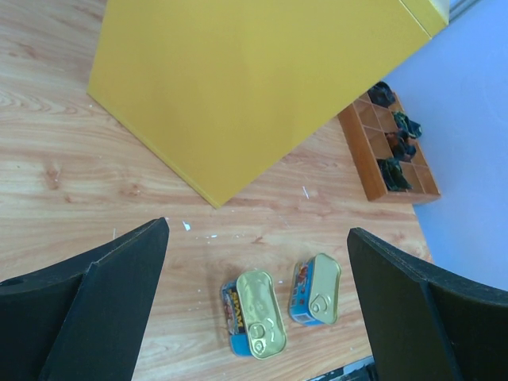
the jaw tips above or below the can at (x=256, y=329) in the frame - above
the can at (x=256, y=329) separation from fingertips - 260 mm
